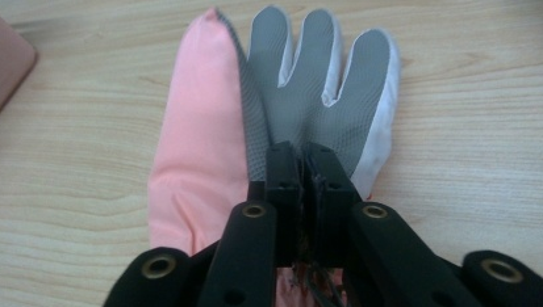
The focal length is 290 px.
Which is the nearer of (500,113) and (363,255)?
(363,255)

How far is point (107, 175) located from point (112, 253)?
5.2 centimetres

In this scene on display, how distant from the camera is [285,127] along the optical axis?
12.4 cm

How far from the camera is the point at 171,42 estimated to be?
0.23 metres

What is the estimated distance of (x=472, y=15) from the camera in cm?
17.0

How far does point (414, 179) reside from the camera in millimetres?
131

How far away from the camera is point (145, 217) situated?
0.16 m

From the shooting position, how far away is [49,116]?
0.22 metres

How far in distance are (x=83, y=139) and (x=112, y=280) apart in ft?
0.35

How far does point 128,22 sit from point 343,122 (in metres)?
0.25

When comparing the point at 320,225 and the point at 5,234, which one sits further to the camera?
the point at 5,234

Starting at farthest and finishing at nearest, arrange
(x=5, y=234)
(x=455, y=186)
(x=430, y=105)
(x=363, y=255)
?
(x=5, y=234) > (x=430, y=105) > (x=455, y=186) > (x=363, y=255)

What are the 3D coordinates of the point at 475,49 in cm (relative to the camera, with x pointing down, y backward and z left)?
(-5.8, -15.8, -11.3)

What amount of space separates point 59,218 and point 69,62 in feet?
0.53

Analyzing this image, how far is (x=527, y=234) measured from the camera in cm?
11.1

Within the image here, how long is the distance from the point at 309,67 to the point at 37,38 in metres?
0.32

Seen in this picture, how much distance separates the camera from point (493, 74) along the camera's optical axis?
0.15m

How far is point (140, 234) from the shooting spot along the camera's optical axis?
15.2 cm

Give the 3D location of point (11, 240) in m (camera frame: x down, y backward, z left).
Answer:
(0.053, -0.171, 0.158)

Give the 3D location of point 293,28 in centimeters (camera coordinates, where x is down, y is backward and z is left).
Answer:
(-8.9, -20.3, -1.6)

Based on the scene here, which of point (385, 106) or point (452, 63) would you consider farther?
point (452, 63)

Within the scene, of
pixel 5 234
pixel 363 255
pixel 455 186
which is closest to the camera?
pixel 363 255

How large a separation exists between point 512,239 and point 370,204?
0.08m
